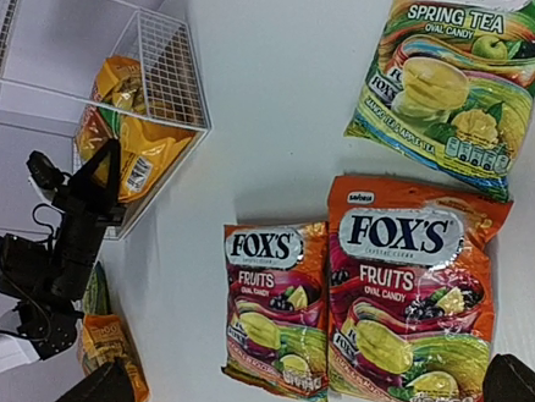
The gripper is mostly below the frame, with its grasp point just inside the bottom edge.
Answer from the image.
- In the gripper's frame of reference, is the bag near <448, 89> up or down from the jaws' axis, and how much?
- 2.5 cm up.
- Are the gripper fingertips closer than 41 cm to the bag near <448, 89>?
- Yes.
